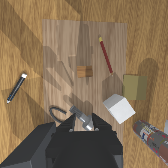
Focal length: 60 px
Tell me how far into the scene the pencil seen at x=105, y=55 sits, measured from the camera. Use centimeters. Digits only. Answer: 18.6
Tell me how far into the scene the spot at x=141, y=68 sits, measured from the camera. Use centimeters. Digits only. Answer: 20.1
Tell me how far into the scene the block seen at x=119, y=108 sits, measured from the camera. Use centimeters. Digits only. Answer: 15.4
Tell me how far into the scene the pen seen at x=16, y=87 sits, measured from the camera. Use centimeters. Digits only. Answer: 17.9
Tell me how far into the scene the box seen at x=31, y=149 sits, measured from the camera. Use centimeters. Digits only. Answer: 11.8
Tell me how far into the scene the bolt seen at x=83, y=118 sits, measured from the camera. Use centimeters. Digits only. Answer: 17.0
